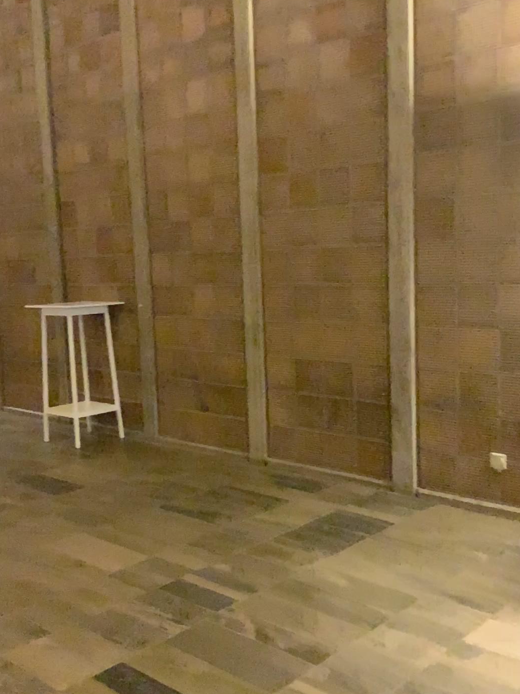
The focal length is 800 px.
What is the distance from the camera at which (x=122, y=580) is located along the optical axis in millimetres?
3780

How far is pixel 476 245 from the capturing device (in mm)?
4564

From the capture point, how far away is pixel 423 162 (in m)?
4.74

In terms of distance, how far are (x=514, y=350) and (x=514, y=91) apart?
4.57ft

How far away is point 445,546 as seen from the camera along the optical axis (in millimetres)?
4143

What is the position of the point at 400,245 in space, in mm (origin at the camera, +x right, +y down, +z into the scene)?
(851, -614, 4875)

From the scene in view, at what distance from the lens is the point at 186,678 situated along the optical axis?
2907mm

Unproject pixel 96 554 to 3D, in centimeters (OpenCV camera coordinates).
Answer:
(-85, 107, 411)

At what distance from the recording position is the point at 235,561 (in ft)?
13.1

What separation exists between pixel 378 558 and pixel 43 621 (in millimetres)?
1649

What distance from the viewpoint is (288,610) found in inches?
136

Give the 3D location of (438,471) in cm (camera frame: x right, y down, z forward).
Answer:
(108, 76, 491)

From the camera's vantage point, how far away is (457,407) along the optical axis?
15.7 ft

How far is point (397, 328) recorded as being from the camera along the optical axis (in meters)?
4.95

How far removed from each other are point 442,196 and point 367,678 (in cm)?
281
